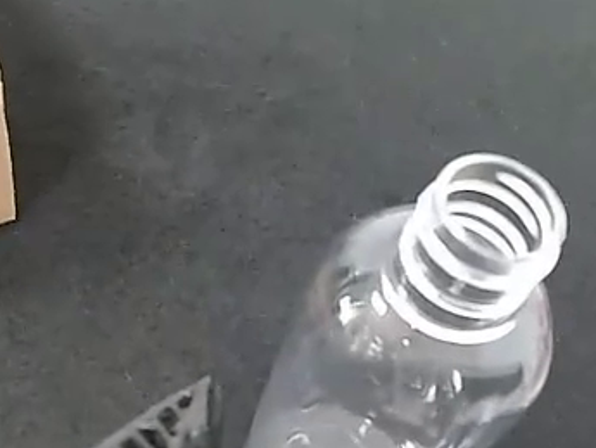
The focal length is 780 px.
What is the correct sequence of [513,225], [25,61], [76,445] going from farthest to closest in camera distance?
[25,61], [76,445], [513,225]

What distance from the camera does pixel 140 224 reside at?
22.3cm

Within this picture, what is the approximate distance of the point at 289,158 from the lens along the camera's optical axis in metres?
0.247

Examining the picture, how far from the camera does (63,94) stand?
0.801 ft

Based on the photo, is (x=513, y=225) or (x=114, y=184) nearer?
(x=513, y=225)

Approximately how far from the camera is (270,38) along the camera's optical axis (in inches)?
10.80

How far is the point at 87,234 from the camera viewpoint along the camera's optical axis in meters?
0.218

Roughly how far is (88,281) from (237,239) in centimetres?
4.3

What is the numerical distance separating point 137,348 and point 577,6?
0.223m

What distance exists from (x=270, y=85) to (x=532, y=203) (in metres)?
0.156

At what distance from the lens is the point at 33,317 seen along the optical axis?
20.2 cm

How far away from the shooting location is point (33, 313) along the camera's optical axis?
0.663 feet

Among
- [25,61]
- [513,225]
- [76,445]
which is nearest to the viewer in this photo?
[513,225]

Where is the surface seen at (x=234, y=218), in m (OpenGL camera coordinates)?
(-0.019, 0.001, -0.230)

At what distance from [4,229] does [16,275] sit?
1.5 cm

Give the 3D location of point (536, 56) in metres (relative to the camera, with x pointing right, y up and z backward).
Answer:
(0.088, 0.062, -0.295)

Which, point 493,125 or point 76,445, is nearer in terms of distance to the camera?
point 76,445

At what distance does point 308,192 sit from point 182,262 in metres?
0.046

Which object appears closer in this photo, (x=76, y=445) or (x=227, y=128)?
(x=76, y=445)

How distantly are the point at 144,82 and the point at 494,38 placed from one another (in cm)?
13.1

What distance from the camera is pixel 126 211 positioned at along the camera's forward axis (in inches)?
8.84

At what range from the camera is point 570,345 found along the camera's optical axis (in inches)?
8.97

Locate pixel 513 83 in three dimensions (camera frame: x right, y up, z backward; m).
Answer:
(0.077, 0.050, -0.284)
